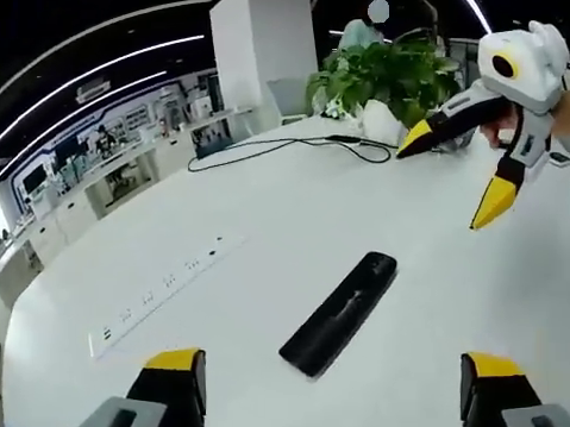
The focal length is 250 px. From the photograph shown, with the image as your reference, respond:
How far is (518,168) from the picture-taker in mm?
136

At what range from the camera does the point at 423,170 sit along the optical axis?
0.44 metres

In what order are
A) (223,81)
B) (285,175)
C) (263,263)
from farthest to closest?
(223,81)
(285,175)
(263,263)

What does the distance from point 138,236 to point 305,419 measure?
1.601 ft

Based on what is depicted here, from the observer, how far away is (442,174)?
1.359 feet

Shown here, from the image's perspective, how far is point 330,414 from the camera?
0.14 m

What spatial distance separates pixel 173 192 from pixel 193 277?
0.41m

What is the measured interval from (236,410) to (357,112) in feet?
2.22

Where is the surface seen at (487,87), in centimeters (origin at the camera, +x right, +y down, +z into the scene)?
(18.3, -12.8, 16.0)

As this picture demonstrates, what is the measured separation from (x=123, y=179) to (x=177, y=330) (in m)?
4.07

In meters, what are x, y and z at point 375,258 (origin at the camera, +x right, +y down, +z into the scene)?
(0.096, 0.049, 0.254)

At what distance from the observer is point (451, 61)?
42.0 cm

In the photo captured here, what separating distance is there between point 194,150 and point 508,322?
270.7 cm

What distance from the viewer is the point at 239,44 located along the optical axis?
8.386 feet

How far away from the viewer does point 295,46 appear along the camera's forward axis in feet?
8.78

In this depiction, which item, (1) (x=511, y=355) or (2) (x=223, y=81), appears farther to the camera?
(2) (x=223, y=81)

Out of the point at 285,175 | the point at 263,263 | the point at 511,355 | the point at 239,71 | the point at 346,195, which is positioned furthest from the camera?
the point at 239,71

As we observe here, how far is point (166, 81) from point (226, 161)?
15.435 ft

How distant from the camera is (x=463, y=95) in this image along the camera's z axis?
185 millimetres

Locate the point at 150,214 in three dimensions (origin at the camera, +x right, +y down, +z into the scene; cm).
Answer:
(-33.9, -0.2, 56.6)

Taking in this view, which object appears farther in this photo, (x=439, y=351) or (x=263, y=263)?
(x=263, y=263)

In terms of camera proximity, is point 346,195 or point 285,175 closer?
point 346,195

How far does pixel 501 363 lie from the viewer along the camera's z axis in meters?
0.06
